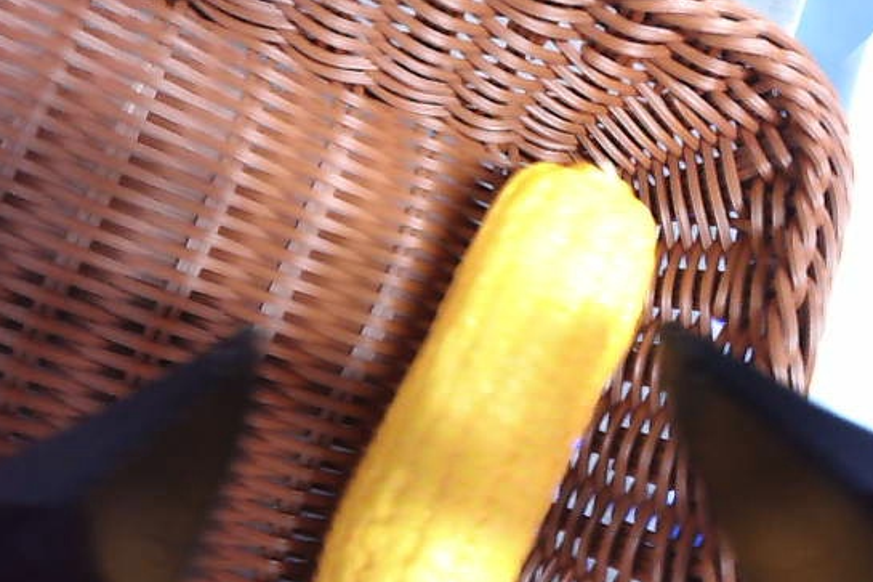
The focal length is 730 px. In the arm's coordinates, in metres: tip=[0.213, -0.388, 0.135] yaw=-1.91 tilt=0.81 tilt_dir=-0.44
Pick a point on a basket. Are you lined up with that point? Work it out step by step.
Basket: at (261, 124)
Spot straight below the gripper: (442, 393)
Error right in the picture ≈ -0.050 m
Error up in the picture ≈ 0.073 m
Picture right, in the arm's axes = (cos(yaw), sin(yaw)) = (cos(-1.91), sin(-1.91)) = (-0.333, -0.943)
Picture up, in the arm's axes = (-sin(yaw), cos(yaw)) = (0.943, -0.333)
Move = error right * picture right + error up * picture up = -0.050 * (-0.333, -0.943) + 0.073 * (0.943, -0.333) = (0.085, 0.023) m
Target = tip + move = (0.213, -0.388) + (0.085, 0.023) = (0.298, -0.365) m
Length of the move = sqrt(0.085^2 + 0.023^2) = 0.088 m
Lined up (within 0.02 m)? 0.088 >= 0.02, so no
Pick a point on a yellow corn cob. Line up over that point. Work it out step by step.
Yellow corn cob: at (446, 501)
Spot straight below the gripper: (442, 393)
Error right in the picture ≈ 0.001 m
Error up in the picture ≈ -0.023 m
Picture right, in the arm's axes = (cos(yaw), sin(yaw)) = (cos(-1.91), sin(-1.91)) = (-0.333, -0.943)
Picture up, in the arm's axes = (-sin(yaw), cos(yaw)) = (0.943, -0.333)
Move = error right * picture right + error up * picture up = 0.001 * (-0.333, -0.943) + (-0.023) * (0.943, -0.333) = (-0.022, 0.007) m
Target = tip + move = (0.213, -0.388) + (-0.022, 0.007) = (0.191, -0.381) m
Length of the move = sqrt((-0.022)^2 + 0.007^2) = 0.023 m
Lined up before moving (within 0.02 m)? 0.023 >= 0.02, so no
